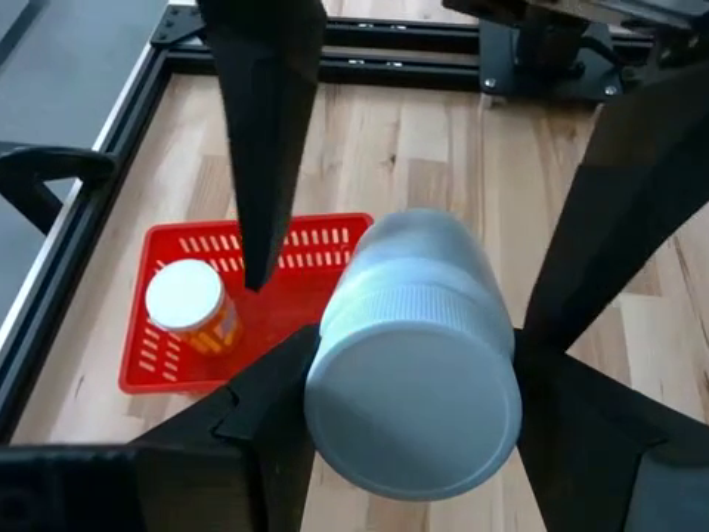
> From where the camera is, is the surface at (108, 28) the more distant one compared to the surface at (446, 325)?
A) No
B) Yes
B
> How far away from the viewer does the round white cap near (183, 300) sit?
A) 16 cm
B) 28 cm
B
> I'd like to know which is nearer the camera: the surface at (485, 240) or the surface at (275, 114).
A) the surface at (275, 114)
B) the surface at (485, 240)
A
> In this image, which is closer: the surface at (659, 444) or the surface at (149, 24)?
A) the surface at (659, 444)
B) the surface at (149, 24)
A
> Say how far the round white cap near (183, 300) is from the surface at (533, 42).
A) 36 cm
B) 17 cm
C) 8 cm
A
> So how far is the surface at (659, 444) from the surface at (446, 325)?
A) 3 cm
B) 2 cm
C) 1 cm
A
